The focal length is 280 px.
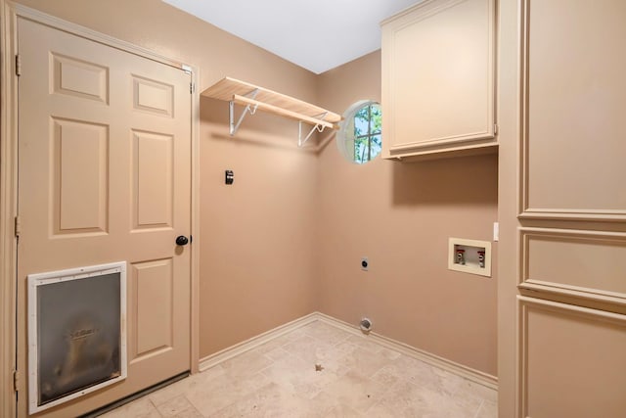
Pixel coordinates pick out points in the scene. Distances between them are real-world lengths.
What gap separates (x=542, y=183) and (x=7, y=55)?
2.64 m

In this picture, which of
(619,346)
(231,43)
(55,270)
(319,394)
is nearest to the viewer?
(619,346)

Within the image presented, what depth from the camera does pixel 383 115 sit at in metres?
2.11

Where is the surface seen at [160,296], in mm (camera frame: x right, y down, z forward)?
(-1029, 589, 1916)

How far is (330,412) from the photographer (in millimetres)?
1713

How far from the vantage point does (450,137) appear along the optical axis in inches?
70.3

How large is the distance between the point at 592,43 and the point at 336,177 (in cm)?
197

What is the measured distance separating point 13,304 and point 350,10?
2651 mm

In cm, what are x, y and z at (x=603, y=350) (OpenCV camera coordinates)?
(124, 60, 120)

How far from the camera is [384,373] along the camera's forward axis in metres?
2.10

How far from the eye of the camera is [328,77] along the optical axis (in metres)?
2.94

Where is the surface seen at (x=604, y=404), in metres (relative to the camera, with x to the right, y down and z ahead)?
(1.24, 0.83, 1.20)

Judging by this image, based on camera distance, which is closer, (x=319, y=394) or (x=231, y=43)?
(x=319, y=394)

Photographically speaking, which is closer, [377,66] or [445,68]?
[445,68]

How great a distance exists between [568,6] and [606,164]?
71 cm

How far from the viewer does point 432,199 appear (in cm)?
223

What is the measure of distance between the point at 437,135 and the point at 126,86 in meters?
1.98

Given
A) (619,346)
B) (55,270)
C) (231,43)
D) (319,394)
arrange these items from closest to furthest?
1. (619,346)
2. (55,270)
3. (319,394)
4. (231,43)

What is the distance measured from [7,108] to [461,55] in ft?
8.08

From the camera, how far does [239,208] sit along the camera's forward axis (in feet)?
7.79

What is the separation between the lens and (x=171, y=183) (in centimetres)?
195

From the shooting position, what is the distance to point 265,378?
2035 millimetres

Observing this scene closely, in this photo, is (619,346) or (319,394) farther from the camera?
(319,394)
